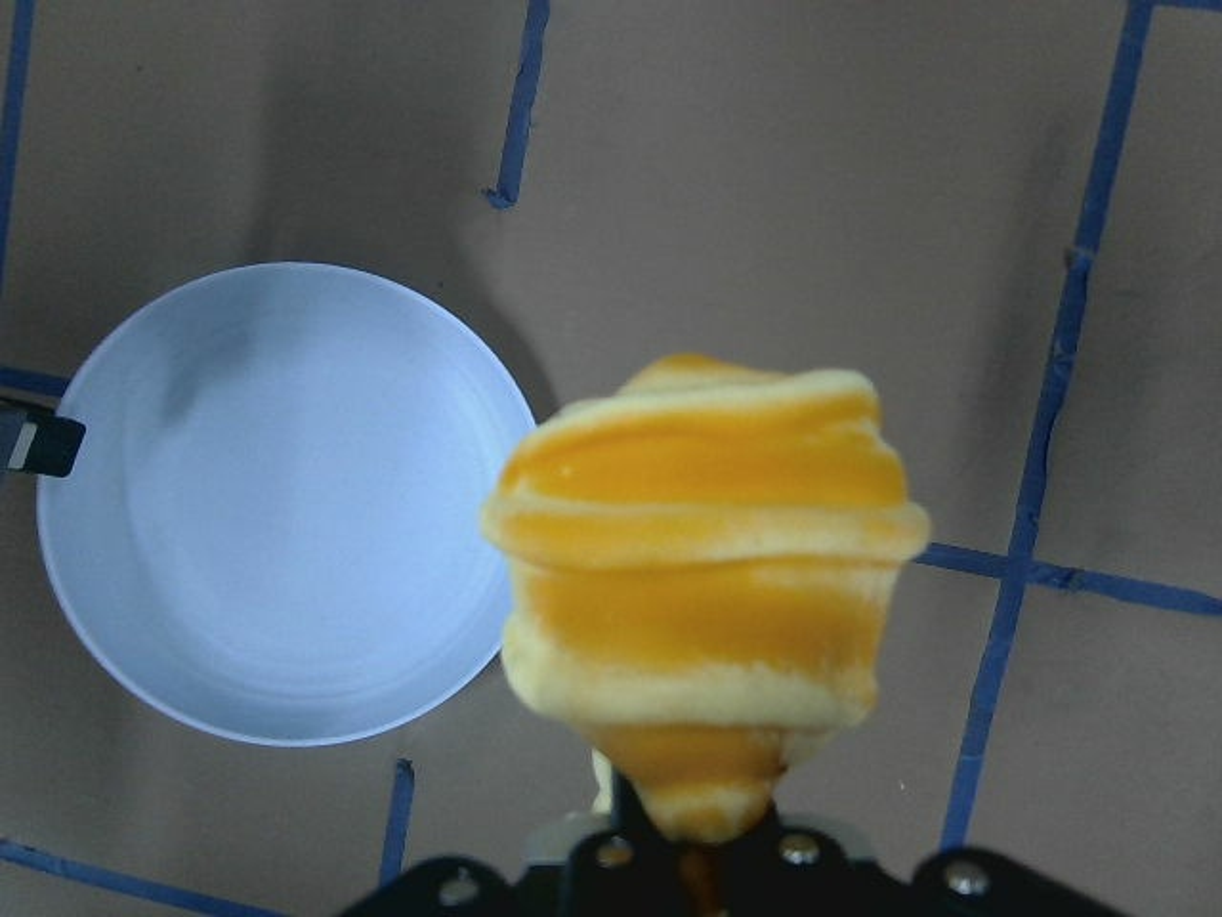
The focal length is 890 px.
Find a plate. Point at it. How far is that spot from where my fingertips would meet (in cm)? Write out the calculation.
Where the fingertips would meet: pixel (680, 778), depth ≈ 16.0 cm
Plate: pixel (270, 558), depth ≈ 41.4 cm
Forward = object depth - fingertip depth = 41.4 - 16.0 = 25.4 cm
Right of the fingertips ≈ -17.3 cm
Down from the fingertips ≈ -1.1 cm
Distance = √(forward² + right² + down²) = √(25.4² + (-17.3)² + (-1.1)²) = 30.8 cm
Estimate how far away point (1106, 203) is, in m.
0.360
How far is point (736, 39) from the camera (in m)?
0.373
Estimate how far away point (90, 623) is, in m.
0.395
